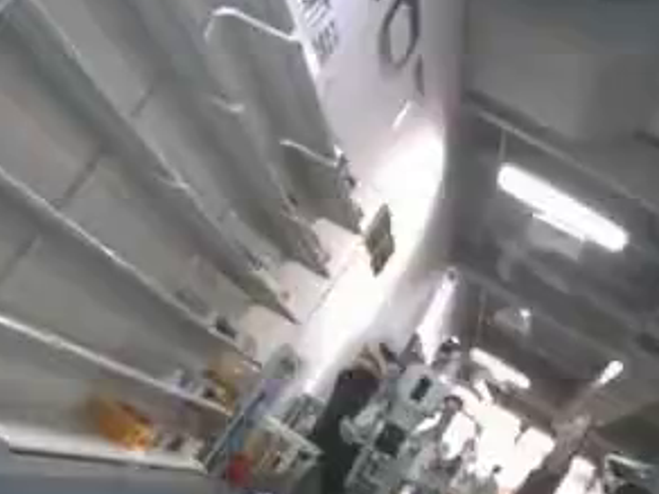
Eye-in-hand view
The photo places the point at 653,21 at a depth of 3.87m.
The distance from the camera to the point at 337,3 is 3.15m.
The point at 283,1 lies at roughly 2.31m from the camera.
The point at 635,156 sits 4.73m from the camera.
